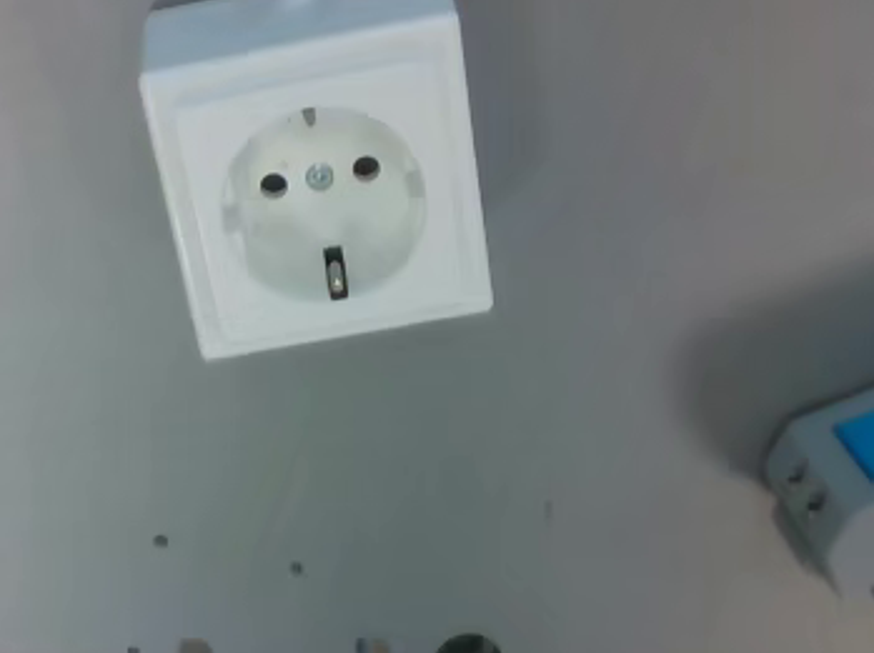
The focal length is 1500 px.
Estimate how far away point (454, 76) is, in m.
0.285
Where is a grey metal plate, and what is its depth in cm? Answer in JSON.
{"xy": [757, 56], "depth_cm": 32.8}
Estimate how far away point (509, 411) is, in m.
0.369
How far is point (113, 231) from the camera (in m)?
0.349
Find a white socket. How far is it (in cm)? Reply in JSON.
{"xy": [306, 101], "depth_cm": 28.5}
